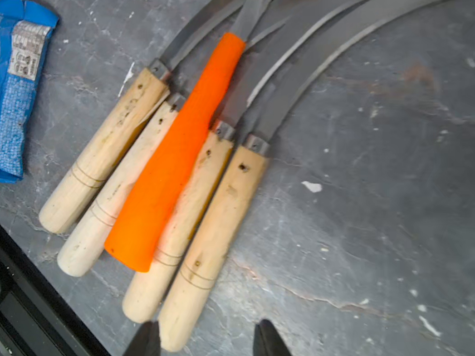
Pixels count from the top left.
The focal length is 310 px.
From the camera's view, which side of the outermost wooden handle at pixel (x=117, y=133) should you push, right or left, to slide it toward the outermost wooden-handled sickle at pixel (x=232, y=199)?
Left.
What sign is the outermost wooden handle at pixel (x=117, y=133)'s horizontal offset from centre if leftward counts as positive, negative or positive?
Positive.
To centre the orange handle at pixel (x=132, y=240) in the frame, would a right or left pan of the camera help?
Left.
Looking at this photo, which side of the orange handle at pixel (x=132, y=240) holds the outermost wooden-handled sickle at pixel (x=232, y=199), left or right?
Right.
If this image were a map with north pointing up, which of the outermost wooden handle at pixel (x=117, y=133) or the outermost wooden-handled sickle at pixel (x=232, y=199) would lie further north?
The outermost wooden handle.
If the items were listed from top to bottom as they appear in the image, would the orange handle at pixel (x=132, y=240) come before the outermost wooden handle at pixel (x=117, y=133)?
No.
